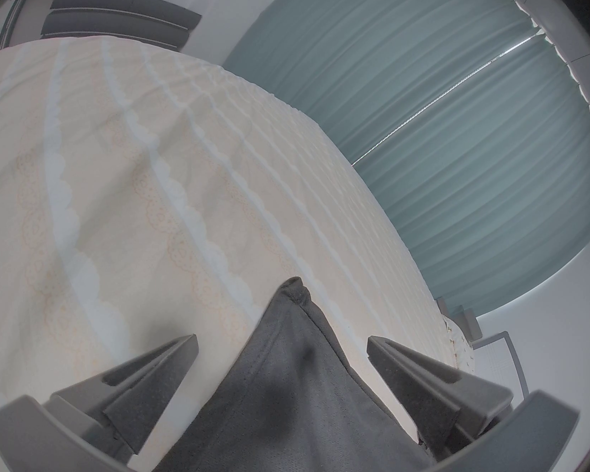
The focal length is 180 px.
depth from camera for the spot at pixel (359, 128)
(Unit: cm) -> I'd estimate 120.6 cm.
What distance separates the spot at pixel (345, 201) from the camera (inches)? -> 17.3 in from the camera.
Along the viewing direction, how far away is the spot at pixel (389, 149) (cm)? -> 117.8 cm, roughly.
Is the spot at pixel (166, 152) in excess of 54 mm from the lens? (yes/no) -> yes
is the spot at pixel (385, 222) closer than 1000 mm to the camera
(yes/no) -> yes
